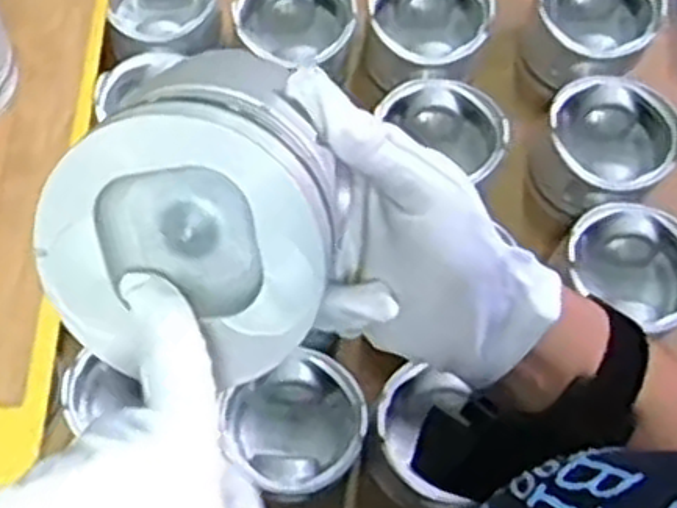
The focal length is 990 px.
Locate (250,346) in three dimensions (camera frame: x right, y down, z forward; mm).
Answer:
(-31, 32, 344)

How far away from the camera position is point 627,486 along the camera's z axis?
0.317m

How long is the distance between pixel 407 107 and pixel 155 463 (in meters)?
0.559

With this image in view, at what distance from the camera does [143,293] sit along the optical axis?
0.344 meters

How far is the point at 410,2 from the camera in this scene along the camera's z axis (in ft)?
2.872

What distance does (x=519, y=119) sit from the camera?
87.0 centimetres

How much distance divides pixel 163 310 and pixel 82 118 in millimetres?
451

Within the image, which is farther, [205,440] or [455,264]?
[455,264]

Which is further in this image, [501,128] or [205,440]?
[501,128]

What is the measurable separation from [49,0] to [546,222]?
451mm

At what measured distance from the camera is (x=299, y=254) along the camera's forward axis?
1.086 feet

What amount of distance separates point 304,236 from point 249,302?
0.032 meters

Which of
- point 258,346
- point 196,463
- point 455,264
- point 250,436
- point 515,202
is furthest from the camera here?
point 515,202

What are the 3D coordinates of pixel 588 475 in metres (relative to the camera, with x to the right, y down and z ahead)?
(0.080, 0.071, 0.330)

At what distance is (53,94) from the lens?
0.752 meters

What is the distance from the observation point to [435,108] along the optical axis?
0.808 meters

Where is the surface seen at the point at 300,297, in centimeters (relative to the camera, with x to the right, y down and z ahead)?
(-1.3, 1.5, 33.7)

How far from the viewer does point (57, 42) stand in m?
0.769

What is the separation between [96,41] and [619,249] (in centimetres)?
44.6

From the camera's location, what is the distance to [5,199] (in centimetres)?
69.9

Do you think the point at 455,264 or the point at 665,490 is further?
the point at 455,264

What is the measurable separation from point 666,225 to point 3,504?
59.7 centimetres

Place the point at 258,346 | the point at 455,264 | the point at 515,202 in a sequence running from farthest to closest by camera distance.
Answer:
1. the point at 515,202
2. the point at 455,264
3. the point at 258,346
